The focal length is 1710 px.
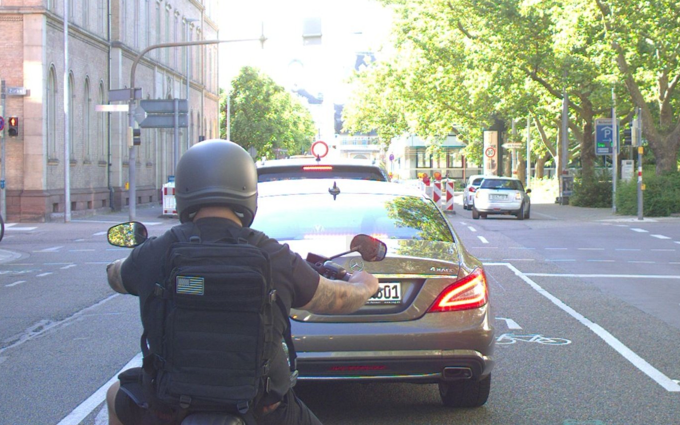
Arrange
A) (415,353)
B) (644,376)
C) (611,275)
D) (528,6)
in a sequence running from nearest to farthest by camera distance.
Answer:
(415,353) → (644,376) → (611,275) → (528,6)

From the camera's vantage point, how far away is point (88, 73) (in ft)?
176

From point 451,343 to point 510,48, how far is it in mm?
62006

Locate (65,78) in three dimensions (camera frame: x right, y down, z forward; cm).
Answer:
(-809, -394, 5066)

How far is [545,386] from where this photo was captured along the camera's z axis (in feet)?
39.2

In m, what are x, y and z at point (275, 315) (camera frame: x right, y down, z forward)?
(-0.19, 0.30, 5.03)

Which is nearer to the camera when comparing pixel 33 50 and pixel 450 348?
pixel 450 348

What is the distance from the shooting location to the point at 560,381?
1223 cm

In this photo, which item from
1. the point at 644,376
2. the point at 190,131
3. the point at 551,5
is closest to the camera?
the point at 644,376

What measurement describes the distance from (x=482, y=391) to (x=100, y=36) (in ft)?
152

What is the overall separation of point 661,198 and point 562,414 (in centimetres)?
4558

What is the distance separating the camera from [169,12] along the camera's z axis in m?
71.1

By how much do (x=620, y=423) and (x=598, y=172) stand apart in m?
67.4

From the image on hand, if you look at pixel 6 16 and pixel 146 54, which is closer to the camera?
pixel 6 16

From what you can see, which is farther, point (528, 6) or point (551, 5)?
point (528, 6)

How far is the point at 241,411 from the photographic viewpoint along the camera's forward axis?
4866 mm

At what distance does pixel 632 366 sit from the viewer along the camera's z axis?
1321 centimetres

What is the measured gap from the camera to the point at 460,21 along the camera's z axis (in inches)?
2990

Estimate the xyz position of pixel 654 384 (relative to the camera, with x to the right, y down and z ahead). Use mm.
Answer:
(2236, 1213, 12143)

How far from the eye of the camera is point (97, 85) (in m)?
55.3

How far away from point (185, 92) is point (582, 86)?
59.8ft

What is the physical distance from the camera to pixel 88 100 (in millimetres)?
54021

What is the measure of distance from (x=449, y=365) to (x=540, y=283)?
13.2 m
